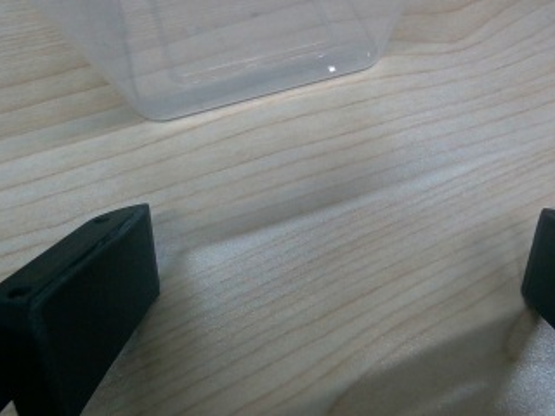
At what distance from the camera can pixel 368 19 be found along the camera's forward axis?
11.8 cm

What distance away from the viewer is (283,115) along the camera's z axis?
0.122 m

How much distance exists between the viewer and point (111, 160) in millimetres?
119

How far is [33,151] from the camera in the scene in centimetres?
12.2

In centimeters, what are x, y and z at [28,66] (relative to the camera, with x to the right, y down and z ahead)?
(-8.6, -4.9, 13.7)

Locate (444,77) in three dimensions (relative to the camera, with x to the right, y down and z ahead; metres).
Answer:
(0.057, -0.045, 0.125)

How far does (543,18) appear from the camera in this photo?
134mm

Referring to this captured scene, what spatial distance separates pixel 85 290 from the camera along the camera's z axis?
0.222 ft

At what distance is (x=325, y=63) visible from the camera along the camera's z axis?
0.128m

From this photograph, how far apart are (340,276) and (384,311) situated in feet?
0.047

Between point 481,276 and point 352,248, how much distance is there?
3.5 cm

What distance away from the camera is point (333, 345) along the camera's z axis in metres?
0.093

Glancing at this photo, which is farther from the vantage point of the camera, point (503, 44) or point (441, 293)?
point (503, 44)

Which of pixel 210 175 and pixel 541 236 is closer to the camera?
pixel 541 236

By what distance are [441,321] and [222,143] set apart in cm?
8.1

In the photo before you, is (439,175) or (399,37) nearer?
(439,175)

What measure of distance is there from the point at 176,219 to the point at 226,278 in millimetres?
23

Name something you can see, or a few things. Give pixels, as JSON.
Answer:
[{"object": "clear container", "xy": [222, 44]}]
